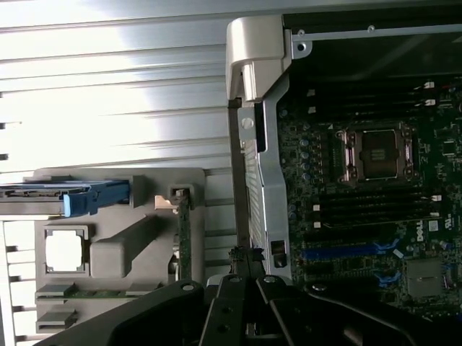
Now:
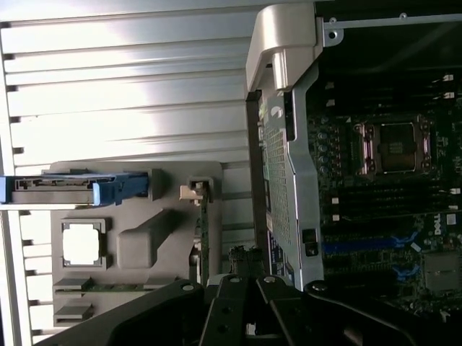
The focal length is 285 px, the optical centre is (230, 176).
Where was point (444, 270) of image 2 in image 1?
[426, 277]
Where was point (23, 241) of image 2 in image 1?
[7, 247]
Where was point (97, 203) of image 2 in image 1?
[68, 214]
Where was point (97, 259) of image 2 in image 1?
[80, 265]
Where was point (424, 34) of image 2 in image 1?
[397, 44]
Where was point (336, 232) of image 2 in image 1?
[318, 239]
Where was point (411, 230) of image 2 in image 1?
[393, 237]
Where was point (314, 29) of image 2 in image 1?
[282, 42]
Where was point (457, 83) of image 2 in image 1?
[438, 90]
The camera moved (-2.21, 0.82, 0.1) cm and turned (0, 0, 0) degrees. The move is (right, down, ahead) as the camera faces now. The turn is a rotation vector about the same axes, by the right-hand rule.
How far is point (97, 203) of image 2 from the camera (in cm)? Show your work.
Match in image 1: (68, 214)
Lens distortion: small
Corrected for the turn = (68, 214) rotated by (0, 0, 0) degrees = (68, 214)
Parallax in x = 68 - 97 = -29 px
Pixels from centre = 68 - 230 = -162 px
Depth = (focal length * move right - pixels from centre * move ahead) / parallax = (285 * (-2.21) - (-162) * 0.1) / (-29) = (-629.85 - (-16.2)) / (-29) = -613.65 / (-29) = 21.2 cm
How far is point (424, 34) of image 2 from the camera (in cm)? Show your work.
Match in image 1: (397, 44)
Lens distortion: small
Corrected for the turn = (397, 44) rotated by (0, 0, 0) degrees = (397, 44)
Parallax in x = 397 - 424 = -27 px
Pixels from centre = 397 - 230 = 167 px
Depth = (focal length * move right - pixels from centre * move ahead) / parallax = (285 * (-2.21) - 167 * 0.1) / (-27) = (-629.85 - 16.7) / (-27) = -646.55 / (-27) = 23.9 cm
